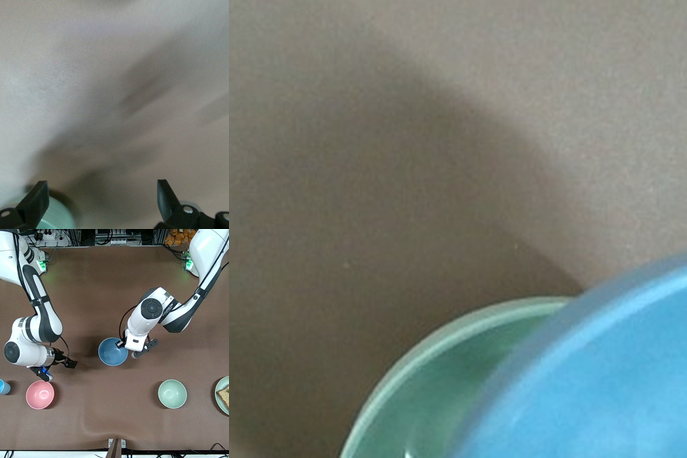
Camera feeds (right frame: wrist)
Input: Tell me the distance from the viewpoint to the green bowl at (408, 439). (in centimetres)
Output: approx. 25.8cm
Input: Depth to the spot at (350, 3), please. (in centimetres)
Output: approx. 25.6cm
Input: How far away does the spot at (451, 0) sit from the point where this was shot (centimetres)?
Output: approx. 26.0cm
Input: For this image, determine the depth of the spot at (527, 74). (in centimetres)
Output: approx. 26.7cm
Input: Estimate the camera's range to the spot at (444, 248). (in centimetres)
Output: approx. 27.4cm
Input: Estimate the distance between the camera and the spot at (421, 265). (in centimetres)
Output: approx. 27.4cm
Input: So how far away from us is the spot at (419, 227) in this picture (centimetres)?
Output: approx. 27.1cm
